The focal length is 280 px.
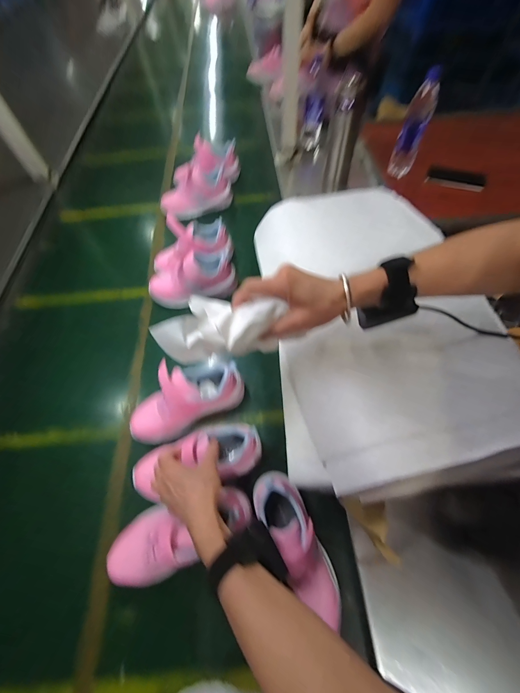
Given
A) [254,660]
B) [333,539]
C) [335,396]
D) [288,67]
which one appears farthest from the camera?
[288,67]

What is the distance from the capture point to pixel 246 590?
0.839 ft

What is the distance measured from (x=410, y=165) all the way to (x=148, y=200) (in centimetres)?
95.7

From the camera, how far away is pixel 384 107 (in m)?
1.08

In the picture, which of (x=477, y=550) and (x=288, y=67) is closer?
(x=477, y=550)

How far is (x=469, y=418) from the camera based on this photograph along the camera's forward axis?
0.34 m

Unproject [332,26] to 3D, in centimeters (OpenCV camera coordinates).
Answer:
(27.4, -120.6, 104.6)

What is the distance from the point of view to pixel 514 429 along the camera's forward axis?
331 mm

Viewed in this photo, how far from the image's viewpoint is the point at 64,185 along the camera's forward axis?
973 mm

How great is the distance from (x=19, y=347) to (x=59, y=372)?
96 mm

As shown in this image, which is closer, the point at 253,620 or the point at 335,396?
the point at 253,620

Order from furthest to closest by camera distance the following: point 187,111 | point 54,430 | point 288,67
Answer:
point 187,111 → point 288,67 → point 54,430

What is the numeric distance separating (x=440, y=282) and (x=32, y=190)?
1.21 m

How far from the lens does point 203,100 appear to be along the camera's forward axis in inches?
59.08

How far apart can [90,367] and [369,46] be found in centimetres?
150.5

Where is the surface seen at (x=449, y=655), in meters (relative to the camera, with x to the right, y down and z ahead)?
(0.256, 0.417, 0.375)

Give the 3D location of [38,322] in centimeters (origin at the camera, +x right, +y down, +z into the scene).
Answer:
(-52.4, -5.6, 65.7)

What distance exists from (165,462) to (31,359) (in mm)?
471

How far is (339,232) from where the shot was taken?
61.2 centimetres

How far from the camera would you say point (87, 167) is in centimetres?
100.3

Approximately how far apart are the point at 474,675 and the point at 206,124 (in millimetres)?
2254

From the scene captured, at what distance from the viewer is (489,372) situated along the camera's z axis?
36.8 centimetres

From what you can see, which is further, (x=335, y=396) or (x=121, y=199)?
(x=121, y=199)
